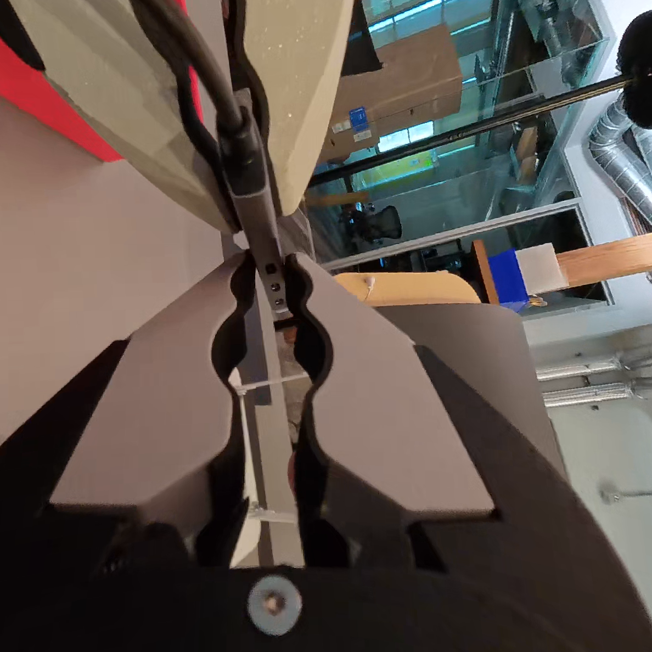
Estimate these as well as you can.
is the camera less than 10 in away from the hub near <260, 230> Yep
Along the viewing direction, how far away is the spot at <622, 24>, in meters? 2.90 m
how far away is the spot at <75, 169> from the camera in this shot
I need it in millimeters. 354 mm
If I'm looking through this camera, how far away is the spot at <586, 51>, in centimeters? 350 cm
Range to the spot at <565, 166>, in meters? 4.18 m
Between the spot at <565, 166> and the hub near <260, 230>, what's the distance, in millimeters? 4792 mm
